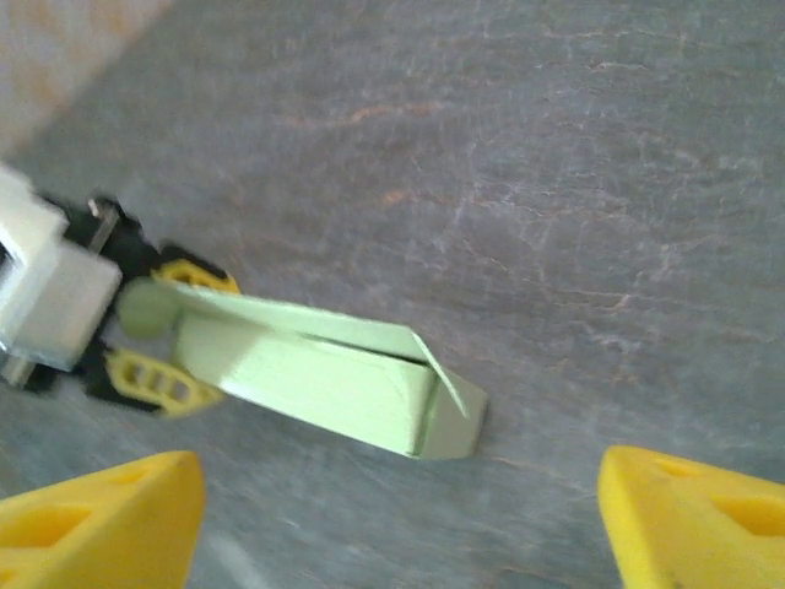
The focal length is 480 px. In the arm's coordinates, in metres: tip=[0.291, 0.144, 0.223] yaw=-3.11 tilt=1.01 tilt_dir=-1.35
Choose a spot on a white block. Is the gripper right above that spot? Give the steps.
White block: at (49, 296)
Spot straight below the gripper: (505, 532)
Error right in the picture ≈ -0.137 m
Error up in the picture ≈ 0.068 m
Picture right, in the arm's axes = (cos(yaw), sin(yaw)) = (cos(-3.11), sin(-3.11)) = (-1.000, -0.032)
Picture up, in the arm's axes = (-sin(yaw), cos(yaw)) = (0.032, -1.000)
Move = error right × picture right + error up × picture up = -0.137 × (-1.000, -0.032) + 0.068 × (0.032, -1.000) = (0.139, -0.064) m
New position = tip + move = (0.291, 0.144) + (0.139, -0.064) = (0.430, 0.080) m
Length of the move = √(0.139² + (-0.064)²) = 0.153 m
Lined up (within 0.02 m)? 0.153 ≥ 0.02, so no
